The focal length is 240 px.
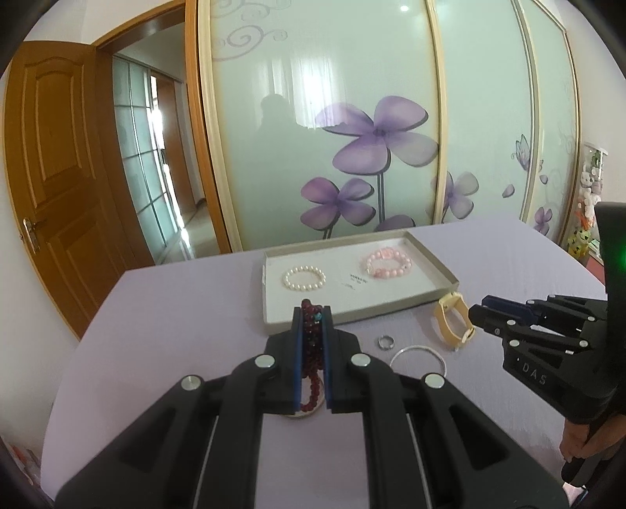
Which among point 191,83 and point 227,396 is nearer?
point 227,396

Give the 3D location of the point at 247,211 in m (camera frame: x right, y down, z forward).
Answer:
(-0.227, -0.155, 0.807)

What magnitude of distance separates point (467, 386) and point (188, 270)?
1.732 ft

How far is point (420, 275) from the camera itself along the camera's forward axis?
0.392 m

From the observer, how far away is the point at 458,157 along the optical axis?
2.738ft

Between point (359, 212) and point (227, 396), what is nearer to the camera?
point (227, 396)

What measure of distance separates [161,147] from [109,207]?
5.196 feet

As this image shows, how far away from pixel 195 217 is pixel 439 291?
11.239ft

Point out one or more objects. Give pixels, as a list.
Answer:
- silver ring (384,342)
- dark red bead bracelet (311,352)
- grey tray (352,309)

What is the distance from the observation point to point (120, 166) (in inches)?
49.64

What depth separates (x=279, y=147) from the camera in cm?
71.4

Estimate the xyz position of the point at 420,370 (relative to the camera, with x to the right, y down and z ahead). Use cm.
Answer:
(12.7, 13.5, 23.8)

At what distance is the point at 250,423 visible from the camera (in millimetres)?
48

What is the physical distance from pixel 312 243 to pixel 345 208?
0.440 m

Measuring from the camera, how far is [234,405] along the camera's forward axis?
5.3cm

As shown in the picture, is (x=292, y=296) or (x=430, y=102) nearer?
(x=292, y=296)

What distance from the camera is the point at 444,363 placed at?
0.780 feet

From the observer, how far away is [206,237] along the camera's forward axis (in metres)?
2.488
